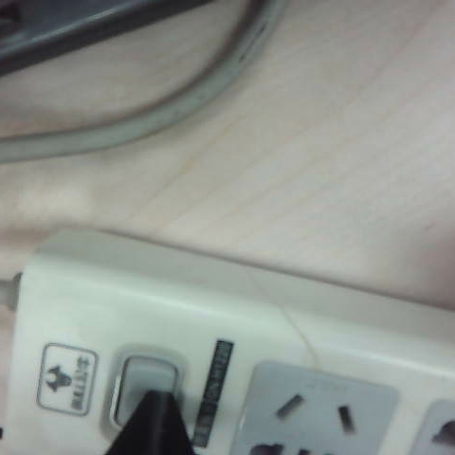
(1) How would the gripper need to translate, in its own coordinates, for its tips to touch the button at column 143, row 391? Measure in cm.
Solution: 0.3 left, then 0.3 up, then 0.0 forward
